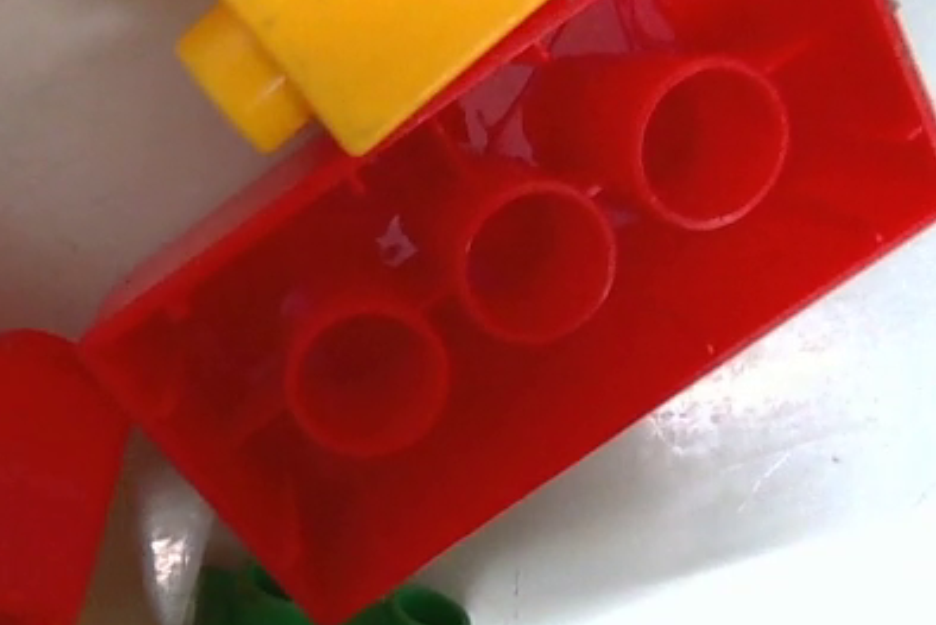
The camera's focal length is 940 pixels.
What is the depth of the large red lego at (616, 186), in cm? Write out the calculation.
Real size: about 6.4 cm
Opposite edges: (188, 476), (889, 2)
Size in pixels = sqrt((889 - 188)^2 + (476 - 2)^2) = 846 px
Depth = focal length * real size / size in pixels = 940 * 6.4 / 846 = 7.1 cm
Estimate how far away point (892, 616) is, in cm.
12.0
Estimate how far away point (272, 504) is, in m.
0.08
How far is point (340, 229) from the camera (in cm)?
8.0
